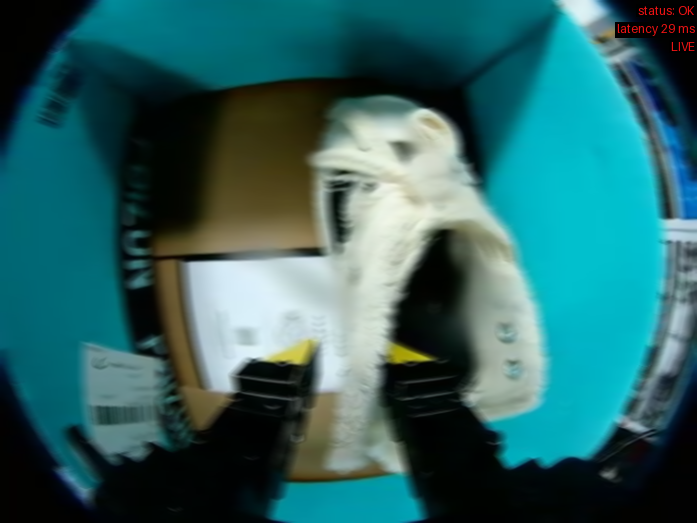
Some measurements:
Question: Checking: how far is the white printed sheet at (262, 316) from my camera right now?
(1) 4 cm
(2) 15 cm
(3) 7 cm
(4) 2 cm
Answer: 2

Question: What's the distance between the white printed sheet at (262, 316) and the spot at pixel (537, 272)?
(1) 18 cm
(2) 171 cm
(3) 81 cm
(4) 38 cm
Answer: 1

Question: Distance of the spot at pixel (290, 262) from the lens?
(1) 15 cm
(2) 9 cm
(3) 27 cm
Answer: 1

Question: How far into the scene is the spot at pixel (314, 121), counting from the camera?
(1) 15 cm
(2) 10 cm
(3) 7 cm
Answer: 1

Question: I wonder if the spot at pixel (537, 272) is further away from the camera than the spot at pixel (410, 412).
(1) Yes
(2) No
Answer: 1

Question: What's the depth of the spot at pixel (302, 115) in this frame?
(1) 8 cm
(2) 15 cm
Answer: 2

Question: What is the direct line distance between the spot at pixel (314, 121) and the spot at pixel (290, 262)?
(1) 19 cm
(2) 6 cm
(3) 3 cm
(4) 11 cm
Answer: 4

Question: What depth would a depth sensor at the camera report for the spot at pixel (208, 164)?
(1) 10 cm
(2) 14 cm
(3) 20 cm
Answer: 2

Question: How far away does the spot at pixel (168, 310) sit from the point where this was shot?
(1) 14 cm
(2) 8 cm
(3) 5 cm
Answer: 1

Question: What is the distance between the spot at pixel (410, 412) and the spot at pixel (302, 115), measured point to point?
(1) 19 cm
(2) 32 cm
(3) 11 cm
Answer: 1

